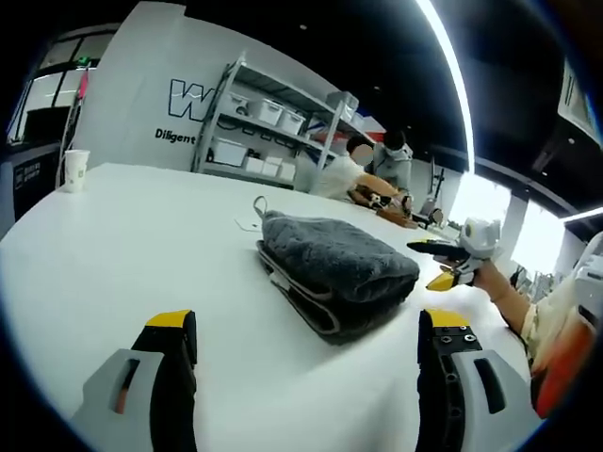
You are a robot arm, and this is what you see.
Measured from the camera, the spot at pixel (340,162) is 157.8 centimeters away.
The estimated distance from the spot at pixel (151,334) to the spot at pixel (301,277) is 14.9 centimeters.
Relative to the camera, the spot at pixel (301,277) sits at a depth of 19.5 centimeters.
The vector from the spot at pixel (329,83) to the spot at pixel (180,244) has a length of 378.3 centimeters.
